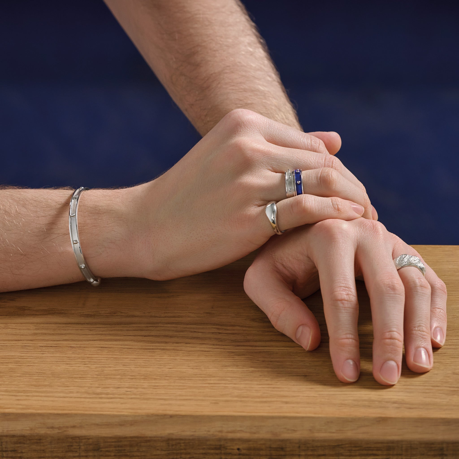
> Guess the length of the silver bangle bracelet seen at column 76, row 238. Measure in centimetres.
Approx. 6.6cm
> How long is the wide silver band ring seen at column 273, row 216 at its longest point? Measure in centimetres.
Approx. 2.1cm
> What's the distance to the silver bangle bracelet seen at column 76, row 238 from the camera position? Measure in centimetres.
Approx. 47.3cm
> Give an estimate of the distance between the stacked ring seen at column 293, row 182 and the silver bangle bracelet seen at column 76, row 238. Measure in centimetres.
Approx. 15.3cm
